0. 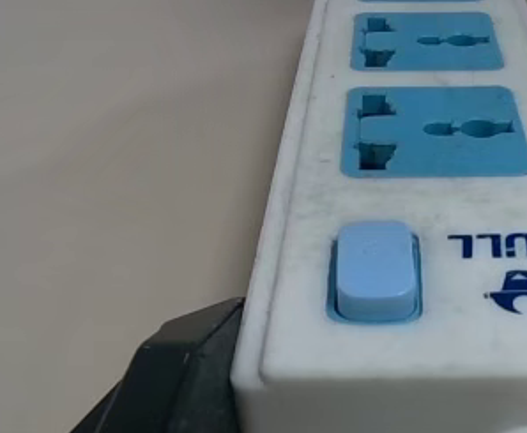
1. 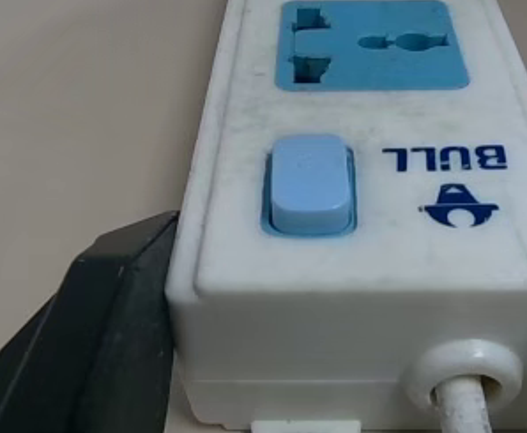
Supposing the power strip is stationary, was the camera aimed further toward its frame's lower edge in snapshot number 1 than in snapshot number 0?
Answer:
Yes.
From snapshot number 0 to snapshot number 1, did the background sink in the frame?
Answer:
No.
